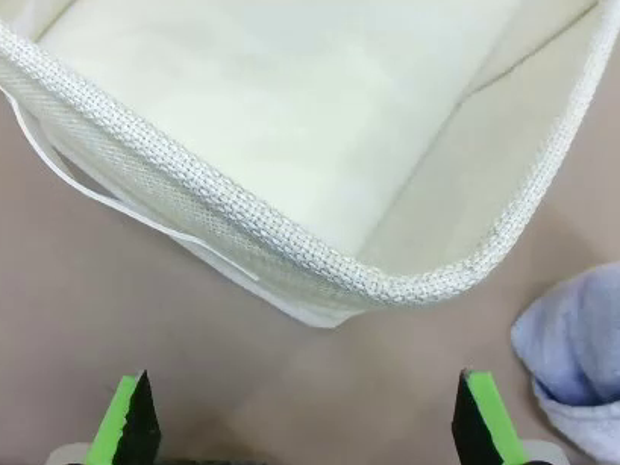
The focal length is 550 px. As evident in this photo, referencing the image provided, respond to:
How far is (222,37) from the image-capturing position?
267mm

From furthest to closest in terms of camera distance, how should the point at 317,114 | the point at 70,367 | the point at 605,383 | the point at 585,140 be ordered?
the point at 585,140
the point at 317,114
the point at 70,367
the point at 605,383

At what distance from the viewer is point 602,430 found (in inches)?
8.15

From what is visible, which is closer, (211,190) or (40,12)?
(211,190)

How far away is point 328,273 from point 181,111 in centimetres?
17.0

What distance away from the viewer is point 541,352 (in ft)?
0.790

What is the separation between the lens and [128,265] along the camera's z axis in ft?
0.796

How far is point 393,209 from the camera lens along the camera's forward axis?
26.1 cm

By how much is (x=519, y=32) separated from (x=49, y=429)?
0.989ft

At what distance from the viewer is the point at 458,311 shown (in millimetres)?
263

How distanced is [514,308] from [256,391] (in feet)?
0.448

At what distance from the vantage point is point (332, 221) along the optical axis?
25.9 cm

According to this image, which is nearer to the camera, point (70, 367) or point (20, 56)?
point (20, 56)

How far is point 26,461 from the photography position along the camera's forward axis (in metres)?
0.219

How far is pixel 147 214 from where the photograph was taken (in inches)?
8.71

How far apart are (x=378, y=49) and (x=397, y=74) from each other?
0.057 ft

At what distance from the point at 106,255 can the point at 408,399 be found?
0.517 feet

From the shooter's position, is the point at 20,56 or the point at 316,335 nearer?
the point at 20,56

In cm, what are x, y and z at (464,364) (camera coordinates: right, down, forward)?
(7.7, 6.5, 26.0)

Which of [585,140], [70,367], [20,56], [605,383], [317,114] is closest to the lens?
[20,56]

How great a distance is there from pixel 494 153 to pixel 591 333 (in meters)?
0.099

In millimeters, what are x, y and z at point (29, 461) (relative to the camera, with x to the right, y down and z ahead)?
(-131, 108, 220)

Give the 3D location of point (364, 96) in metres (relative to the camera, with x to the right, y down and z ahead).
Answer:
(0.028, -0.069, 0.272)
